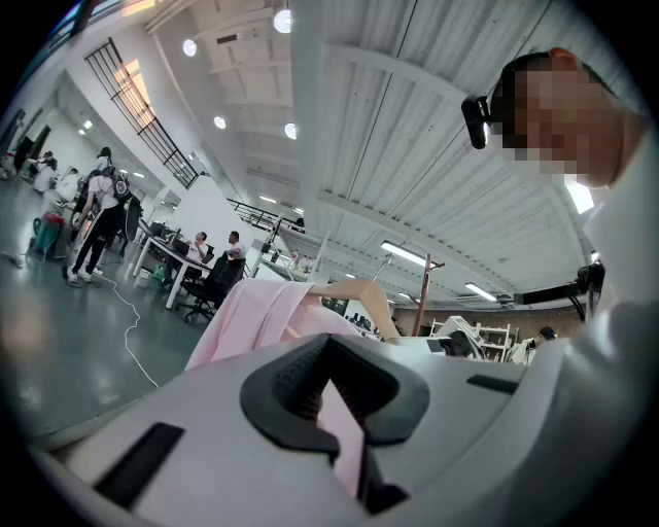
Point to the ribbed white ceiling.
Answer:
(413, 144)
